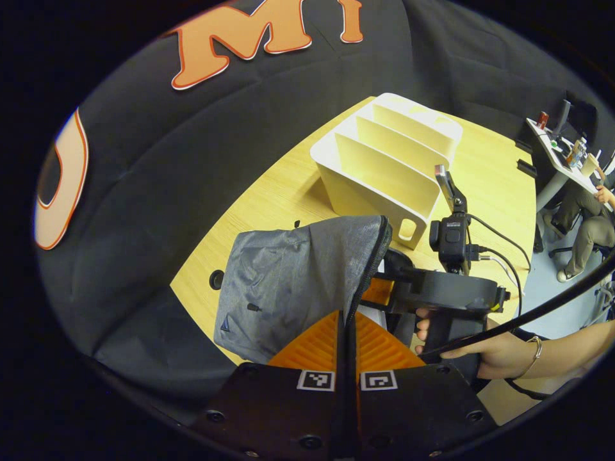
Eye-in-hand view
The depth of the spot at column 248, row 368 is 6.8 cm.
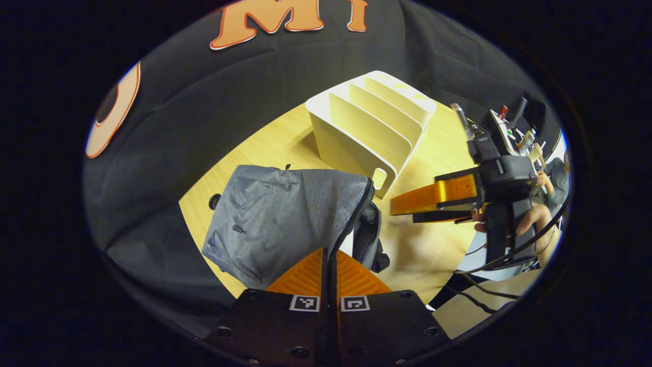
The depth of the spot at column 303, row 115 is 51.5 cm.
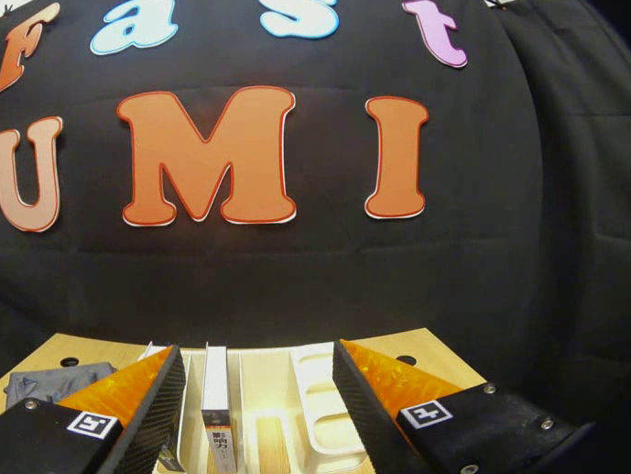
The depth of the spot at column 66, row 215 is 45.3 cm.
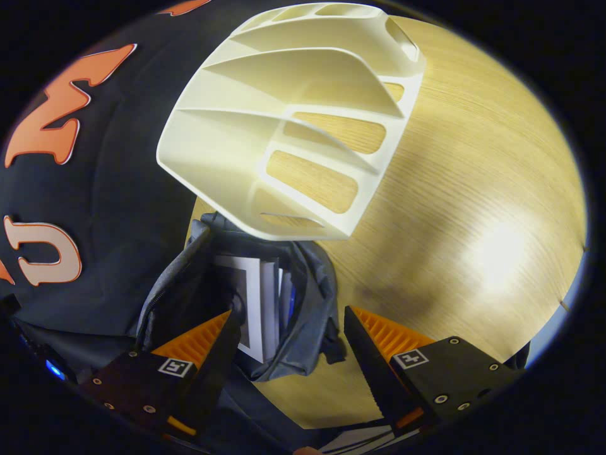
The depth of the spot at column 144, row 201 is 36.5 cm.
